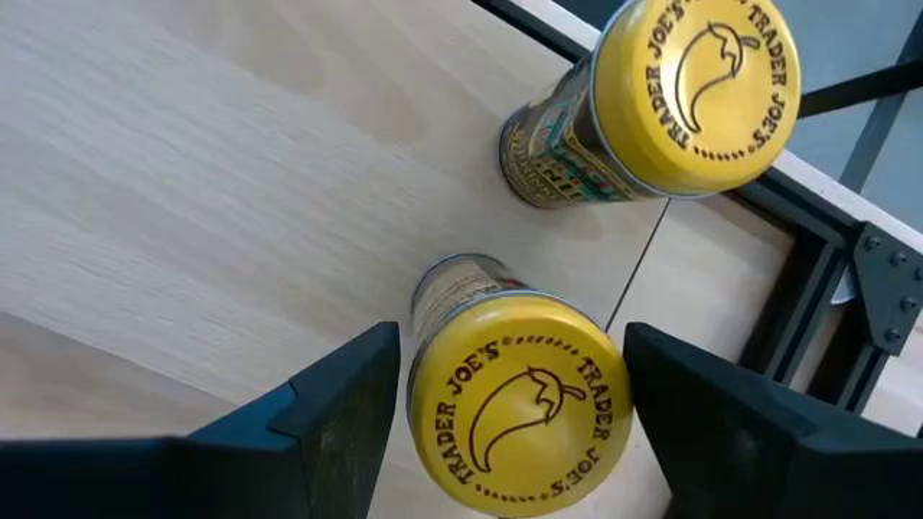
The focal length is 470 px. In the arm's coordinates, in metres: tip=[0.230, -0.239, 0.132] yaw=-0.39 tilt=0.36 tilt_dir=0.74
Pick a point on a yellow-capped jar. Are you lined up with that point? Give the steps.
Yellow-capped jar: pixel (519, 411)
Spot straight below the gripper: (513, 342)
Error right in the image ≈ -0.004 m
Error up in the image ≈ -0.009 m
Image right, in the arm's axes = (cos(yaw), sin(yaw)) = (cos(-0.39), sin(-0.39)) = (0.925, -0.380)
Image up, in the arm's axes = (-sin(yaw), cos(yaw)) = (0.380, 0.925)
Move = error right × image right + error up × image up = -0.004 × (0.925, -0.380) + (-0.009) × (0.380, 0.925) = (-0.007, -0.007) m
Target = tip + move = (0.230, -0.239) + (-0.007, -0.007) = (0.223, -0.246) m
Distance to move = √((-0.007)² + (-0.007)²) = 0.010 m
Lined up (within 0.02 m)? 0.010 < 0.02, so yes
